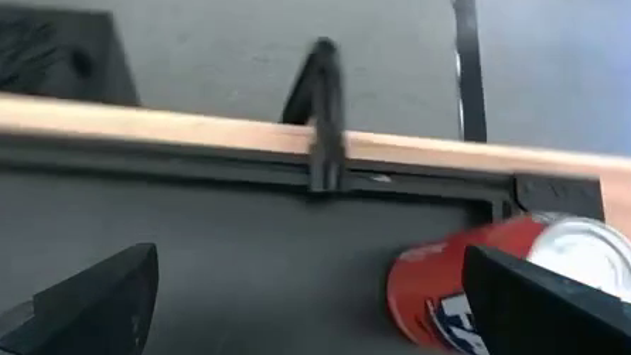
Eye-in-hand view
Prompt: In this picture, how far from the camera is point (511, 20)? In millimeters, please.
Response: around 1458 millimeters

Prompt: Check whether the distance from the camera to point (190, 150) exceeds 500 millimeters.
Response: no

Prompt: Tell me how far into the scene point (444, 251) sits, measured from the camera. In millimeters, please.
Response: around 240 millimeters

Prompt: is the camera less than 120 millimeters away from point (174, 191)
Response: no

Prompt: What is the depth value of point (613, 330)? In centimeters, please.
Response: around 6.9 centimeters

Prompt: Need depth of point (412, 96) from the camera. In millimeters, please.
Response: around 1312 millimeters

